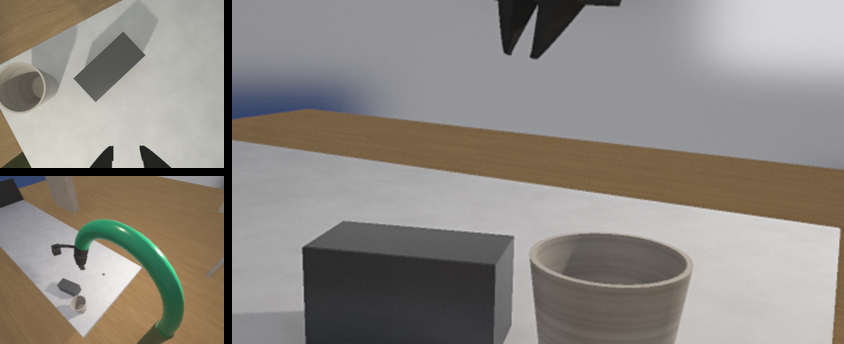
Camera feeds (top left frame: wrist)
distance from camera to the cup near [25, 87]?
29.5cm

how far away is the block near [109, 66] from the camera in this shot
25.7cm

How far back from the lens is the point at [128, 132]?
32.0cm

Length of the straight line joining the block near [109, 66] and the point at [128, 132]?
15.3cm

Checking: how far is the point at [84, 49] from my camera right now?
32.0cm

How far does the camera sit from the point at [102, 132]?
32.0cm

